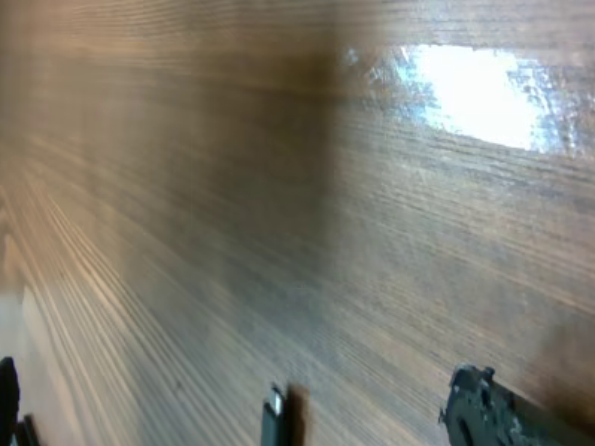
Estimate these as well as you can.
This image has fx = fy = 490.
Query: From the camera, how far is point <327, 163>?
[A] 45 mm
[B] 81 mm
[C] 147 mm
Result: C
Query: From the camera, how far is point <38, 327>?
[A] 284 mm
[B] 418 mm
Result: B
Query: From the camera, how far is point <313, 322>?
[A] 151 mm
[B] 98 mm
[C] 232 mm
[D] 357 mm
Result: A
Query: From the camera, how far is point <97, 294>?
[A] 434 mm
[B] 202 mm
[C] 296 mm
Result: C
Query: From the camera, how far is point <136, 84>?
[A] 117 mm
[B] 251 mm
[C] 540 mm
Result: B
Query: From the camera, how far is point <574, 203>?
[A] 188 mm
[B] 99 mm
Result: B
